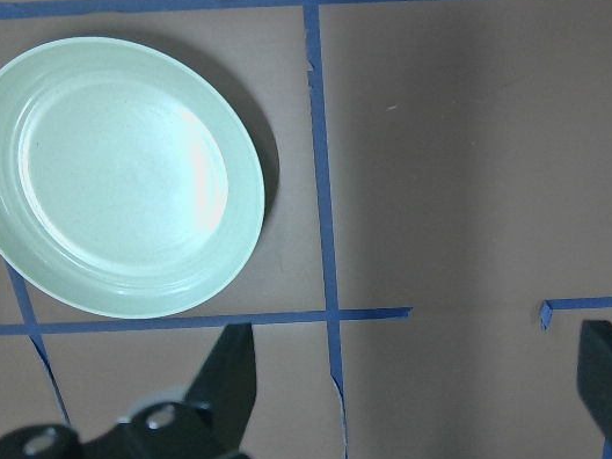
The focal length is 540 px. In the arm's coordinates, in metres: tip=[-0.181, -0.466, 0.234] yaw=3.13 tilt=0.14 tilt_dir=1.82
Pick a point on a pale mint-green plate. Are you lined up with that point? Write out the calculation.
Pale mint-green plate: pixel (131, 188)
Spot straight below the gripper: (387, 146)
Gap right in the picture ≈ -0.182 m
Gap up in the picture ≈ -0.025 m
Picture right, in the arm's axes = (cos(yaw), sin(yaw)) = (cos(3.13), sin(3.13)) = (-1.000, 0.012)
Picture up, in the arm's axes = (-sin(yaw), cos(yaw)) = (-0.012, -1.000)
Move = gap right × picture right + gap up × picture up = -0.182 × (-1.000, 0.012) + (-0.025) × (-0.012, -1.000) = (0.182, 0.023) m
New position = tip + move = (-0.181, -0.466) + (0.182, 0.023) = (0.001, -0.443) m
Distance to move = √(0.182² + 0.023²) = 0.183 m
Lined up (within 0.02 m)? 0.183 ≥ 0.02, so no
